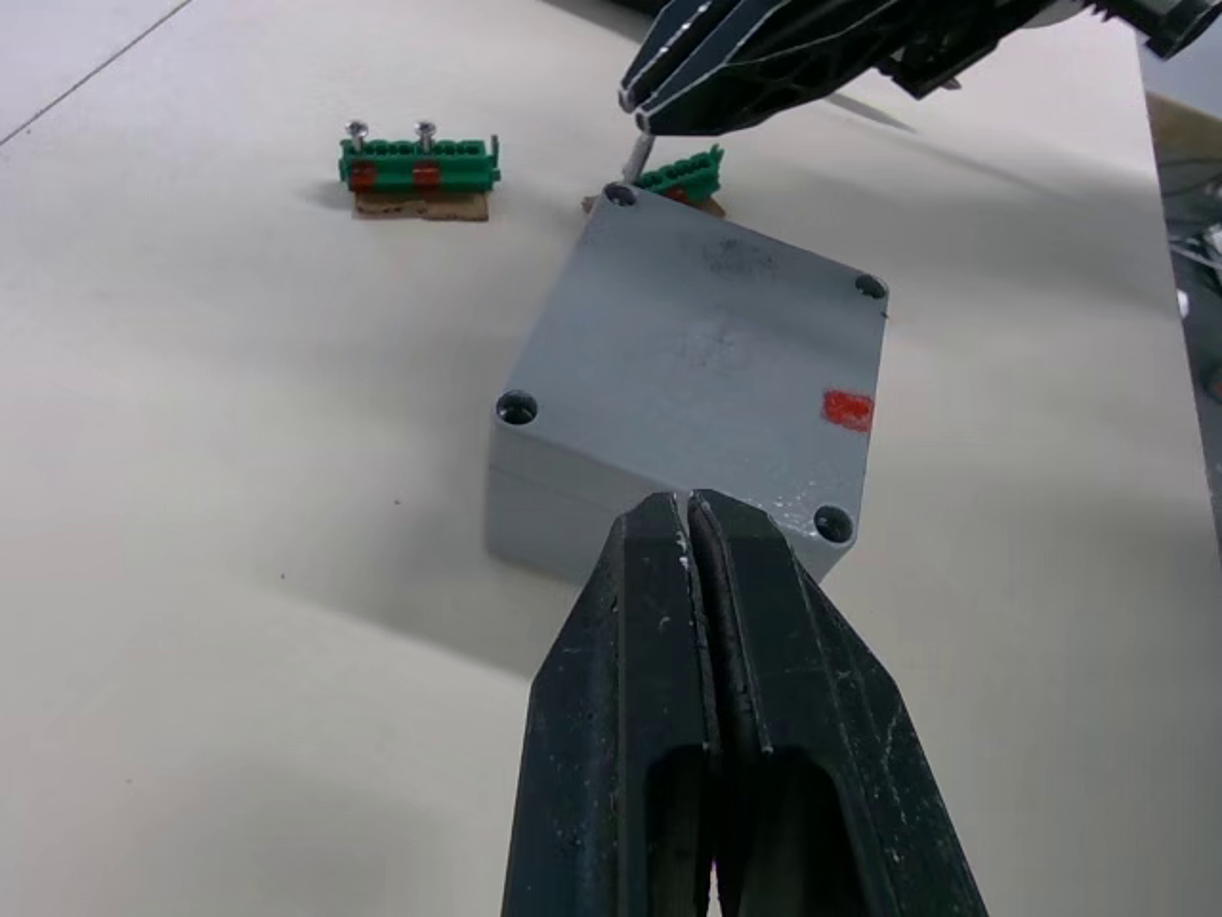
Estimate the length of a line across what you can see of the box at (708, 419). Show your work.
Physical size ~ 6.8 cm
Edge pixels: (519, 355), (866, 474)
Size in pixels = sqrt((866 - 519)**2 + (474 - 355)**2) = 367 px
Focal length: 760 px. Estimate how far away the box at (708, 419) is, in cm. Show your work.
Distance from the camera = focal length * physical size / size in pixels = 760 * 6.8 / 367 = 14.1 cm
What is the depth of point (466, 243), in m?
0.223
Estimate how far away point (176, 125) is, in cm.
22.6
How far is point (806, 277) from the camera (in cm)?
16.3
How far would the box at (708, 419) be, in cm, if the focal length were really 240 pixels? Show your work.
Distance from the camera = focal length * physical size / size in pixels = 240 * 6.8 / 367 = 4.4 cm
